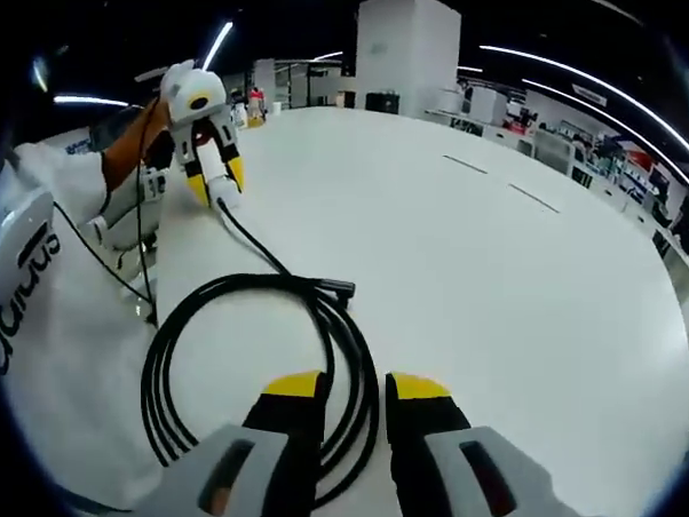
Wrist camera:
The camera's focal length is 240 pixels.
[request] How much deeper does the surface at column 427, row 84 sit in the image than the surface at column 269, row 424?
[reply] ~2317 mm.
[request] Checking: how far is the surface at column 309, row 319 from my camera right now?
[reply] ~161 mm.
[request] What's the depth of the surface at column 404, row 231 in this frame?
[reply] ~244 mm.
